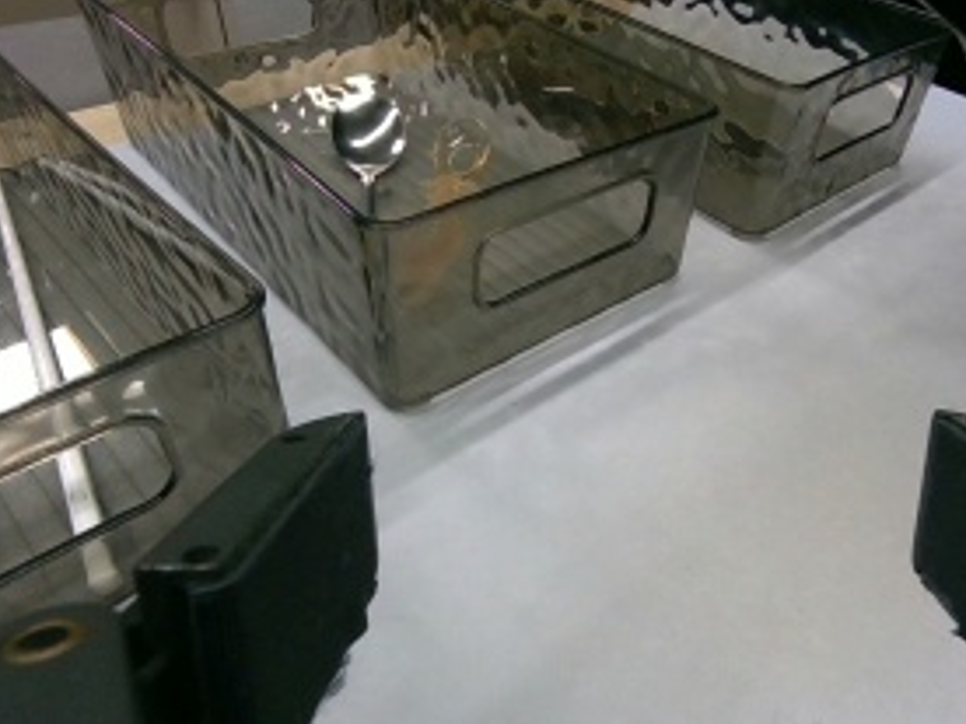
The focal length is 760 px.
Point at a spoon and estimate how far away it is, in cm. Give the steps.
Position in the image: (369, 134)
Endpoints: (334, 141), (404, 141)
Size in pixels = 404 - 334 = 70 px
Real size ~ 3.4 cm
Distance = focal length * real size / size in pixels = 760 * 3.4 / 70 = 36.9 cm
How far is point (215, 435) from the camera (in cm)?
19.7
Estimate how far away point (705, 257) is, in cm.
35.6
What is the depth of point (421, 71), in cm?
42.9
